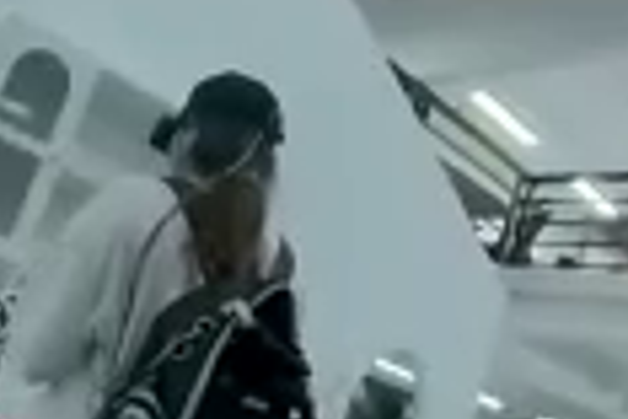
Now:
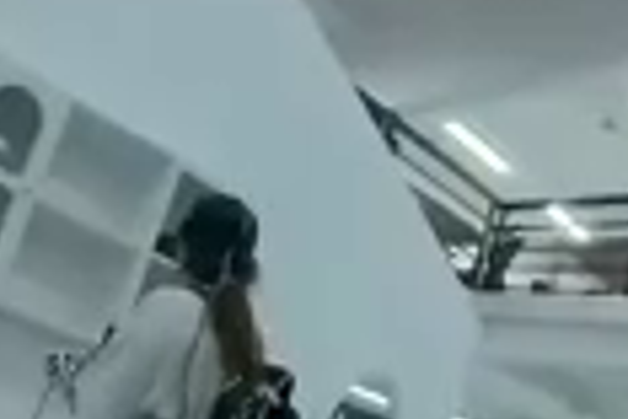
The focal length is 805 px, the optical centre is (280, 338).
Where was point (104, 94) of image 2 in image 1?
[132, 60]
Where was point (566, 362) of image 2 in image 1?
[592, 338]
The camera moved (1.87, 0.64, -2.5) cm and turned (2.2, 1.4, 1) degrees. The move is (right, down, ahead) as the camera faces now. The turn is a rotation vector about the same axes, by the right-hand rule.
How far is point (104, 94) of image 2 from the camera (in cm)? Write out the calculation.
Same point in image 1: (132, 60)
Lens distortion: too large to triangulate
Depth by eye ~ 252.3 cm
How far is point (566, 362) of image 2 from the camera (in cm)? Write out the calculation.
Same point in image 1: (592, 338)
Lens distortion: too large to triangulate
Depth by eye ~ 517.1 cm
